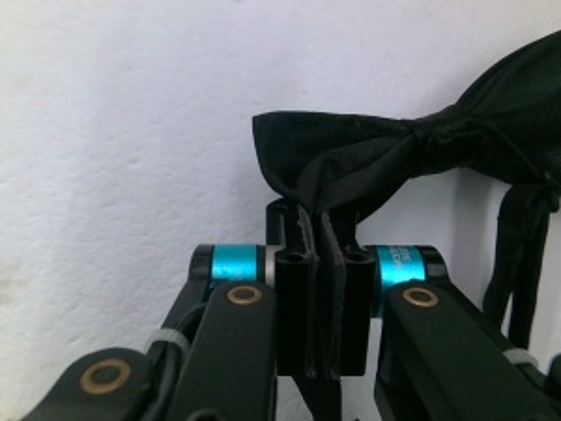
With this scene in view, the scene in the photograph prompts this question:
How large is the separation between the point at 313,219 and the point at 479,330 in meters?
0.041

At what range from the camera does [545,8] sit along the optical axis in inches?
5.15

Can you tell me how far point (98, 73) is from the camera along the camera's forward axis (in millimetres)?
131

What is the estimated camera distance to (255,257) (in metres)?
0.080

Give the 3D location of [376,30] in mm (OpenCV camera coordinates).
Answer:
(31, -58, 131)

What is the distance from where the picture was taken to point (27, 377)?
0.401 ft

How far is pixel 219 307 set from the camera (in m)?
0.066

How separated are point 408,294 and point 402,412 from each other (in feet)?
0.066

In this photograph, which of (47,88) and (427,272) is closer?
(427,272)

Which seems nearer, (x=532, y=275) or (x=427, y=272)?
(x=427, y=272)

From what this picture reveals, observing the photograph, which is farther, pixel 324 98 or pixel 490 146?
pixel 324 98

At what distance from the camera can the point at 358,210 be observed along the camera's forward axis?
0.095 meters

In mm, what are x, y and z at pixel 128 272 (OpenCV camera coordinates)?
(-47, 19, 125)

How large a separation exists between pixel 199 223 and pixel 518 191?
8.7 cm

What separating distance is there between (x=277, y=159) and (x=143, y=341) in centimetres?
7.1

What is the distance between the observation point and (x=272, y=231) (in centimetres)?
9.5

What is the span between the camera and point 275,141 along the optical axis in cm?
9.6
